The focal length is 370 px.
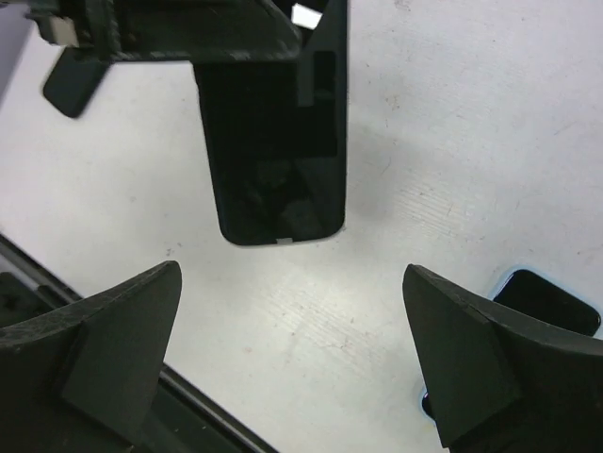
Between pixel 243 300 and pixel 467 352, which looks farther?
pixel 243 300

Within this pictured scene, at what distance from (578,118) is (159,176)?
41.0 centimetres

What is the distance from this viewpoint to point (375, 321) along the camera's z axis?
336 mm

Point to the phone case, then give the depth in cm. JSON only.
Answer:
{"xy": [272, 152], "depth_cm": 19.1}

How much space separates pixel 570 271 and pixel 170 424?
1.344ft

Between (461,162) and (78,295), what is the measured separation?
1.499ft

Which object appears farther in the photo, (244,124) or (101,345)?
(244,124)

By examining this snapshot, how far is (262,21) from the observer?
0.521 feet

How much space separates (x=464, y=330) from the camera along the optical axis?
0.314 feet

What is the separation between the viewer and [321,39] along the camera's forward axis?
0.168m

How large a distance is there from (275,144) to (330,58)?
0.049m

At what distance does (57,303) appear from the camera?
0.457 m

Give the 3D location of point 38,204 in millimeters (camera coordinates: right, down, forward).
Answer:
(-348, -28, 488)

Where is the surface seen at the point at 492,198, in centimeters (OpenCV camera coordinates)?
(16.4, -2.3, 31.3)

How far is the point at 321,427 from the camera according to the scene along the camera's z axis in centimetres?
34.5

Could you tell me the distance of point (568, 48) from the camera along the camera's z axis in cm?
30.4

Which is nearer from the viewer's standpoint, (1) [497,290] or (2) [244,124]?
(2) [244,124]

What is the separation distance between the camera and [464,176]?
0.322m
